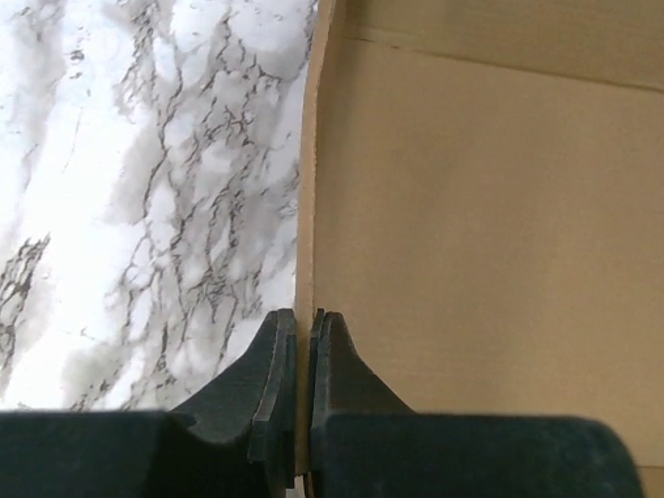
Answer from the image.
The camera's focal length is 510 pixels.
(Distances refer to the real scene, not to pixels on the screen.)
est. distance the spot at pixel x=533, y=306 to the spot at pixel x=195, y=386: 153 millimeters.
closer to camera (the spot at pixel x=634, y=156 vs the spot at pixel x=263, y=494): The spot at pixel x=263, y=494.
measured depth of the spot at pixel x=533, y=306: 220 millimeters.
depth to the spot at pixel x=350, y=22: 238 millimeters.
the spot at pixel x=378, y=18 distance to camera: 239 millimeters.
the spot at pixel x=195, y=386 distance to camera: 227 millimeters.
spatial distance the spot at pixel x=109, y=137 to the spot at pixel x=263, y=494: 242 millimeters.
